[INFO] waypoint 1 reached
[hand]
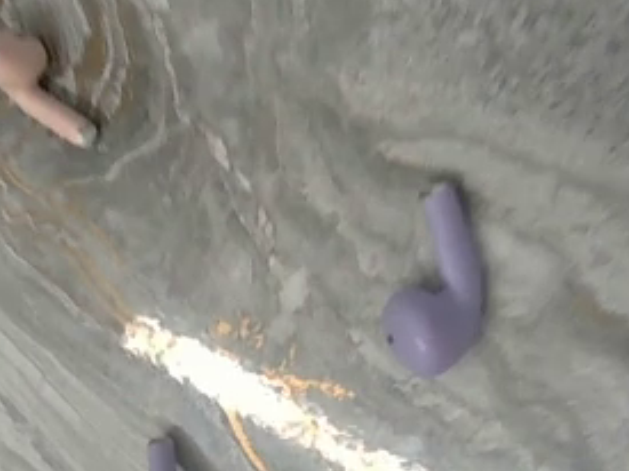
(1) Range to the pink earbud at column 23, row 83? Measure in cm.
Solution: ~18.8 cm
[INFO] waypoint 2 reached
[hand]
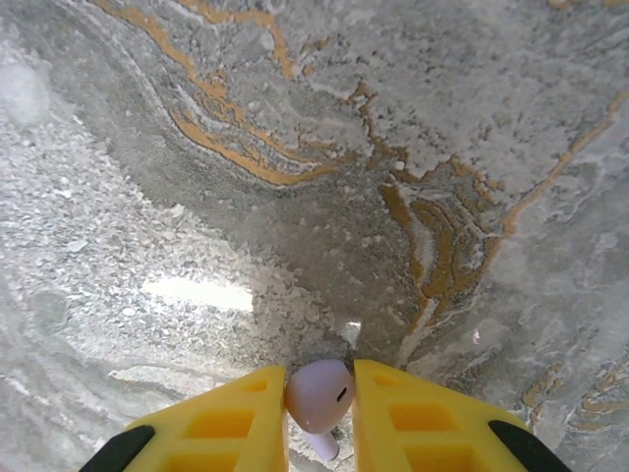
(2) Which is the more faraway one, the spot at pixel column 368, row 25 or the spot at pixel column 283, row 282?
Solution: the spot at pixel column 283, row 282
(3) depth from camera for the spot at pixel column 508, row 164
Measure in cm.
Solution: ~7.0 cm
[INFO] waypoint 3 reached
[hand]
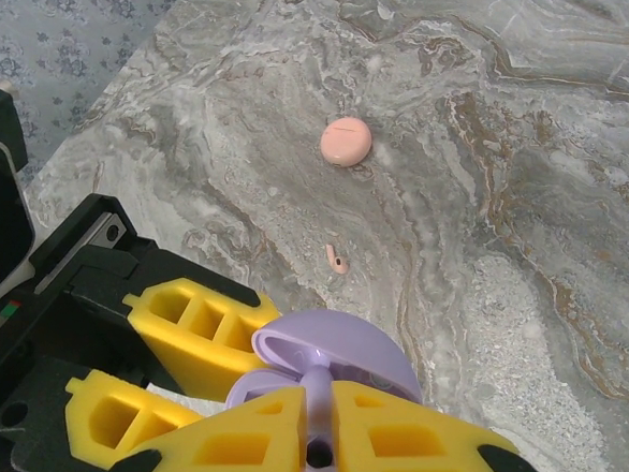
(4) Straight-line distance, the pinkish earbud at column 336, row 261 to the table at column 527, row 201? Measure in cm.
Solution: ~16.2 cm
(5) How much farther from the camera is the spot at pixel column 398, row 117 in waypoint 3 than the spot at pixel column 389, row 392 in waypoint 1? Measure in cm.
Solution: 23.6 cm
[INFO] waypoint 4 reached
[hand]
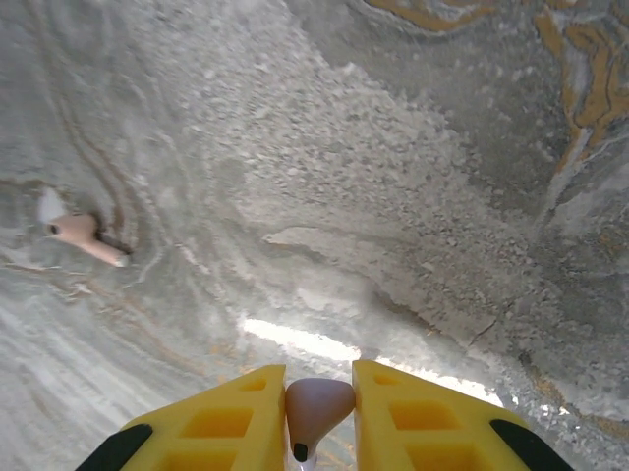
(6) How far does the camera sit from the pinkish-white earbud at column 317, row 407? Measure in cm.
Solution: ~8.6 cm
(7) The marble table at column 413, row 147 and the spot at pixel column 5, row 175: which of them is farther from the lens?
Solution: the spot at pixel column 5, row 175
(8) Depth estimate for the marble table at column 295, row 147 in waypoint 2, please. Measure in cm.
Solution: ~7.5 cm
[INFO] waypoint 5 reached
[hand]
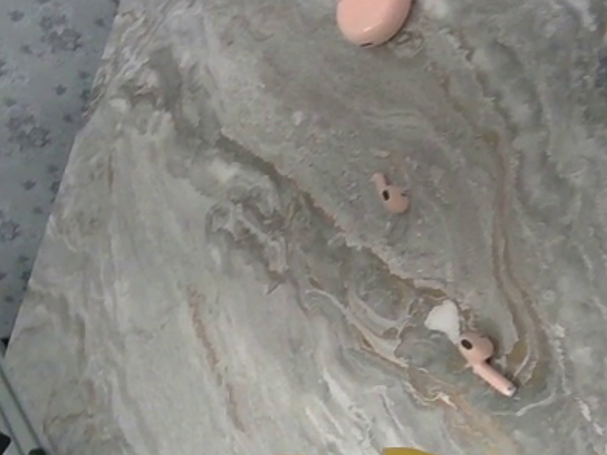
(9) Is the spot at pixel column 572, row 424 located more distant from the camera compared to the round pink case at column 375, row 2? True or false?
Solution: false
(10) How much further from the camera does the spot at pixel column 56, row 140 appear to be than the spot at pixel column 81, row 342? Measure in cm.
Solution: ~15.4 cm
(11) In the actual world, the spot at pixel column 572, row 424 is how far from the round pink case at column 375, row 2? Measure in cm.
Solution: ~24.4 cm
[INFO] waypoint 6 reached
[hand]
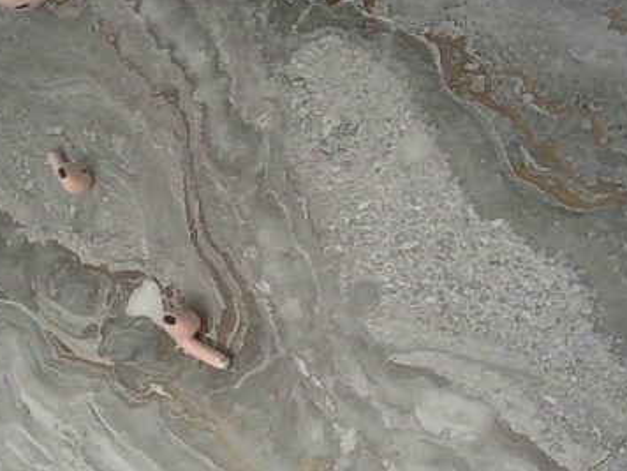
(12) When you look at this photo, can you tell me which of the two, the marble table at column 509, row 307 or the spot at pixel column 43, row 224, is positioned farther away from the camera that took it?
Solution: the spot at pixel column 43, row 224
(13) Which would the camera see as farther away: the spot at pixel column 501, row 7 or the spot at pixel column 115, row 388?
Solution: the spot at pixel column 115, row 388
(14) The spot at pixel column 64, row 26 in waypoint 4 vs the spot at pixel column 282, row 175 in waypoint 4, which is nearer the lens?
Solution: the spot at pixel column 282, row 175 in waypoint 4
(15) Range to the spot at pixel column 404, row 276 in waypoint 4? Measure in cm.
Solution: ~10.9 cm
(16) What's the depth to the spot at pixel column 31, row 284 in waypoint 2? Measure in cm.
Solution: ~9.9 cm
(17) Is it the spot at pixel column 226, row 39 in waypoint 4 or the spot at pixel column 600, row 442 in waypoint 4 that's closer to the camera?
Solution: the spot at pixel column 600, row 442 in waypoint 4
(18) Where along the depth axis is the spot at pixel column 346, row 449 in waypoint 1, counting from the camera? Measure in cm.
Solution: ~17.7 cm
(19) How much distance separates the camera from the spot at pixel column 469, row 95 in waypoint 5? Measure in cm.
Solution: ~30.7 cm
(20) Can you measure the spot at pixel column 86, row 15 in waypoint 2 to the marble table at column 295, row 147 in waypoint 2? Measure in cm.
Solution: ~4.6 cm
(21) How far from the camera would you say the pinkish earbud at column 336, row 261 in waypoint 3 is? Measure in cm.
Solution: ~36.7 cm
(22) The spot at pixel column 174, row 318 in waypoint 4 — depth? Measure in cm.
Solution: ~15.0 cm
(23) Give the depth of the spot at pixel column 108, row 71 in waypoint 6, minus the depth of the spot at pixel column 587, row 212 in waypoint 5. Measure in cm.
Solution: 6.9 cm
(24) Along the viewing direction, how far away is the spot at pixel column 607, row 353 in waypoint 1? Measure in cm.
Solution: ~15.4 cm
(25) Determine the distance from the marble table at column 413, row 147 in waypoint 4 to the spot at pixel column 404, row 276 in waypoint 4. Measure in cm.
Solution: ~3.6 cm
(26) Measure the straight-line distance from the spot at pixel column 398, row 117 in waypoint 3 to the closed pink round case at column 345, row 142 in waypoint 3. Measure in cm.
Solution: ~6.0 cm
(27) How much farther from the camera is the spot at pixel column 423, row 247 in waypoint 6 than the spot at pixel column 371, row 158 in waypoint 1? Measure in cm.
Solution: 7.7 cm
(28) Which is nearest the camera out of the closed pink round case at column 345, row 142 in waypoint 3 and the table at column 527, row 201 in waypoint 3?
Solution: the table
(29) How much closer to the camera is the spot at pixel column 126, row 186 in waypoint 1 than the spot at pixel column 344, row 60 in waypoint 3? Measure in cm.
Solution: 26.9 cm
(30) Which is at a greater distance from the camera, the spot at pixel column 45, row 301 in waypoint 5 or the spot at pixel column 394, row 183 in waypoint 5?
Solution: the spot at pixel column 45, row 301 in waypoint 5
